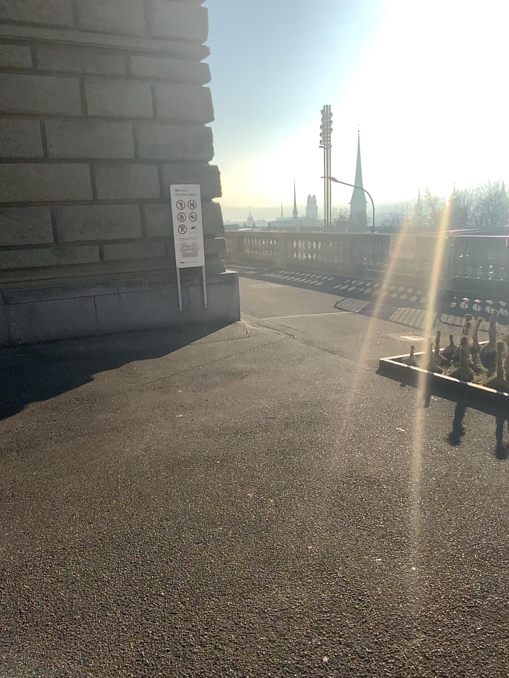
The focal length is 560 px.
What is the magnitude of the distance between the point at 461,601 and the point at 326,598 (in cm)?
53

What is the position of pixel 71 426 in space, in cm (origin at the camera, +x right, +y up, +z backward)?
(-136, -71, -421)

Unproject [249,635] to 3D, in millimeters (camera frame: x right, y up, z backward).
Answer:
(-15, -1114, -2062)

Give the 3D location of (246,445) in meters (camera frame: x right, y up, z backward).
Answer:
(-0.05, -0.77, -3.82)

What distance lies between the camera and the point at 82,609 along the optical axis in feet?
7.35

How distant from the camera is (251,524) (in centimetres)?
282

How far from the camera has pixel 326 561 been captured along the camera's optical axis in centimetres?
249

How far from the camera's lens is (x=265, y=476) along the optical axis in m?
3.35

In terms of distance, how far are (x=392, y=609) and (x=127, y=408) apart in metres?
2.89

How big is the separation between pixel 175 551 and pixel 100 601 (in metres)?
0.42

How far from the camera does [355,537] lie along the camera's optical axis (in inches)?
105

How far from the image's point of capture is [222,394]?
481 centimetres

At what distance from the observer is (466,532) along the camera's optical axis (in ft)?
8.82

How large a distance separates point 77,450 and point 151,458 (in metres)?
0.54

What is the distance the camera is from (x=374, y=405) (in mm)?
4496

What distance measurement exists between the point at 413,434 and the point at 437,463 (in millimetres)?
393

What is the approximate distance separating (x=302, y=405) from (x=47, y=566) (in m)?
2.47

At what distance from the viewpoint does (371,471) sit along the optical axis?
337 cm
